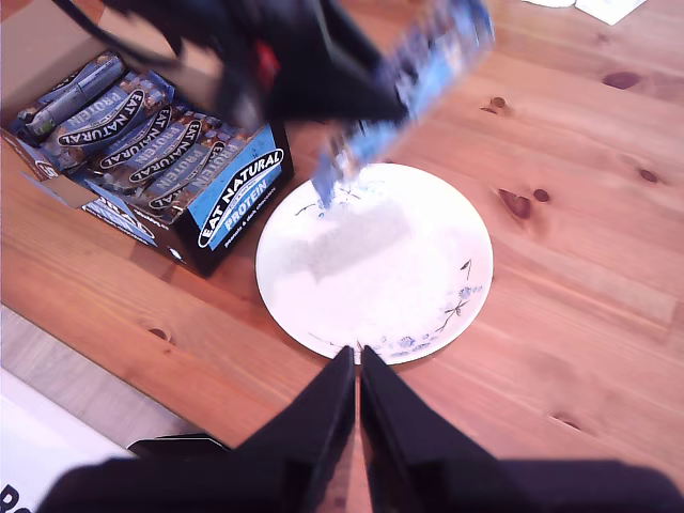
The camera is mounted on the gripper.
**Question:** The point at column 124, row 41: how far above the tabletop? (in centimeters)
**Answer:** 8.9 cm.

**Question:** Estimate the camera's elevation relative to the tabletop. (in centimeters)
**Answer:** 37.6 cm.

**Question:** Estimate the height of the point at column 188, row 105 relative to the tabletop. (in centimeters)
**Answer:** 3.7 cm.

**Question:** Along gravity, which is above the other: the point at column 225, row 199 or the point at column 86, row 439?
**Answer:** The point at column 225, row 199.

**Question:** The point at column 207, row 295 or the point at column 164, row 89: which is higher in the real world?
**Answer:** The point at column 164, row 89.

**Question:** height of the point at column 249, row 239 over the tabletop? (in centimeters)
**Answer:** 0.0 cm.

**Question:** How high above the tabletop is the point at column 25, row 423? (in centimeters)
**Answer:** 1.7 cm.

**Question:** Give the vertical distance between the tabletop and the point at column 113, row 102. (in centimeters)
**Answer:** 6.5 cm.

